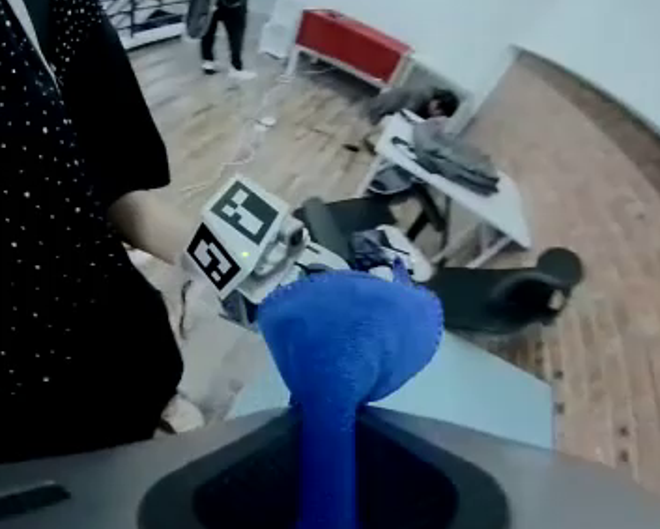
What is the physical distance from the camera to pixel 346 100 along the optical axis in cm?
305.5

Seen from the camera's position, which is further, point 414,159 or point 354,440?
point 414,159

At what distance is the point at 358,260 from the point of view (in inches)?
39.04

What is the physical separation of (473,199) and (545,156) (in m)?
0.66

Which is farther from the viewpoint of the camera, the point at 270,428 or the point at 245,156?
the point at 245,156

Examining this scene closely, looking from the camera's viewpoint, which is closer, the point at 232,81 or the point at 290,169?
the point at 290,169

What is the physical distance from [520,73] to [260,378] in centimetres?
339.0

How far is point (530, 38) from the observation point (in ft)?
6.22

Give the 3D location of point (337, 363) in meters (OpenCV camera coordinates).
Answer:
(0.003, 0.036, 0.099)

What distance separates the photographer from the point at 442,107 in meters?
2.09

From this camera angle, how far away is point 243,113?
7.401 feet

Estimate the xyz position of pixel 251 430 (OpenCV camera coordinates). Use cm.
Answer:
(-2.5, 5.4, 8.2)

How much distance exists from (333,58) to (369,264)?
2.95 metres

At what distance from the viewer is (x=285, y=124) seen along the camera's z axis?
2.35 metres

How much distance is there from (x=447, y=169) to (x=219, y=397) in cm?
137.0

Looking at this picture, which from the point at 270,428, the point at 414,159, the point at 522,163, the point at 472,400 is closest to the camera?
the point at 270,428

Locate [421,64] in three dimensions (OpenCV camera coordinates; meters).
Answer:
(1.013, -2.226, 2.696)

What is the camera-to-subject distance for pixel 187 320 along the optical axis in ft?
4.07

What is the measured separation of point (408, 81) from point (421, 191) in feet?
8.04

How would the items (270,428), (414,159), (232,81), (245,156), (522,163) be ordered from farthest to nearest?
(232,81)
(245,156)
(522,163)
(414,159)
(270,428)

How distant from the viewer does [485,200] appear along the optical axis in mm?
1198

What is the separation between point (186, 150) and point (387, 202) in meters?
1.46

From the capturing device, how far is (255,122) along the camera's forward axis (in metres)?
2.22
